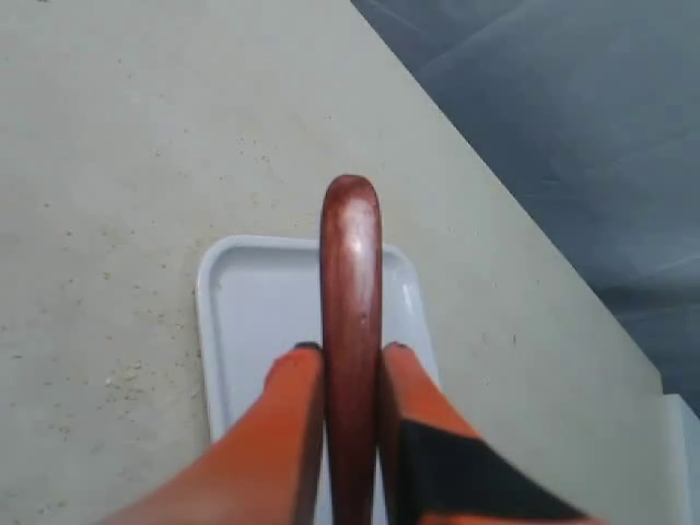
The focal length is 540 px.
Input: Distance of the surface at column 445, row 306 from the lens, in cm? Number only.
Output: 44.7
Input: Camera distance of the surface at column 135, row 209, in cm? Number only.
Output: 26.7
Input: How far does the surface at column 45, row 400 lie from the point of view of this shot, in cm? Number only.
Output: 21.4
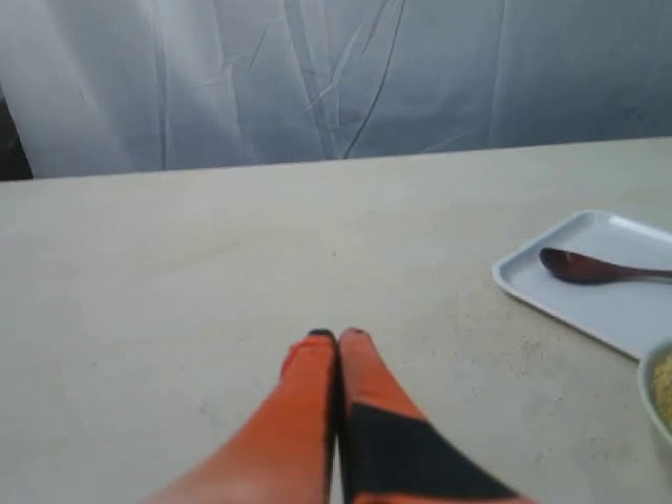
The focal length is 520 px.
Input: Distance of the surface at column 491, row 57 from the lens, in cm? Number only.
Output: 76.7
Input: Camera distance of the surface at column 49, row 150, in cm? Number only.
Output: 78.3
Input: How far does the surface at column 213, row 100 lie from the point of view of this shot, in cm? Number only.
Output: 77.5
